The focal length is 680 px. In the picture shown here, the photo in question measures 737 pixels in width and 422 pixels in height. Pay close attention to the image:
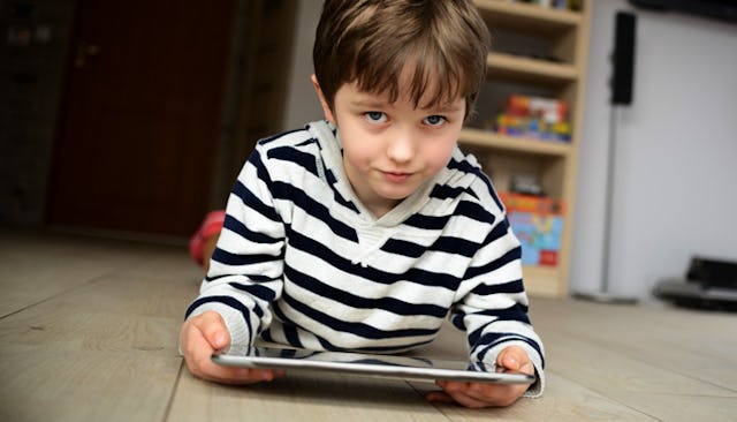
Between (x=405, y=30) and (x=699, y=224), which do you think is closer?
(x=405, y=30)

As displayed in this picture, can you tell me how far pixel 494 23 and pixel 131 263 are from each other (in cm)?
153

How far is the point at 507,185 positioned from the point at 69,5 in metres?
2.41

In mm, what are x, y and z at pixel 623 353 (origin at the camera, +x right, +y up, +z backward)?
(411, -229, -1088)

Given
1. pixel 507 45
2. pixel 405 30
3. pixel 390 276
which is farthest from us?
pixel 507 45

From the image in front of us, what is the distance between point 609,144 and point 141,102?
2308mm

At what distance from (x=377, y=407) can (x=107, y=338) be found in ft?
1.08

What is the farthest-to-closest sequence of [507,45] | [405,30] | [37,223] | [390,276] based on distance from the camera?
[37,223] > [507,45] > [390,276] > [405,30]

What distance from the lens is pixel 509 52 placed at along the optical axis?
2561mm

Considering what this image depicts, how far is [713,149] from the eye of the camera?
2789 millimetres

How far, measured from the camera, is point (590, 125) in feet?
8.72

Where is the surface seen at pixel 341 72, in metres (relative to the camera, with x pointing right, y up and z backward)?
(-0.03, 0.13, -0.66)

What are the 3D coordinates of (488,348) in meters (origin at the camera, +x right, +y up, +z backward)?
(0.12, -0.14, -0.69)

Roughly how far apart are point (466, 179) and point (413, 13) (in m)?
0.22

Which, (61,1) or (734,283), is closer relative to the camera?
(734,283)

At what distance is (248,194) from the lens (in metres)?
0.74

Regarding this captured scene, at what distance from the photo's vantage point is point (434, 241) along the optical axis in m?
0.76

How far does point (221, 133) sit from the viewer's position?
3613mm

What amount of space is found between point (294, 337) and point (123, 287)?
531 millimetres

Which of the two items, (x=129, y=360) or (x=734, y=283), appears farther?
(x=734, y=283)

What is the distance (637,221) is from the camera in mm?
2711

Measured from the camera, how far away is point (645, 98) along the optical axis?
2.73 metres

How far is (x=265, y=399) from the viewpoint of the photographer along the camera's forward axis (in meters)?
0.55
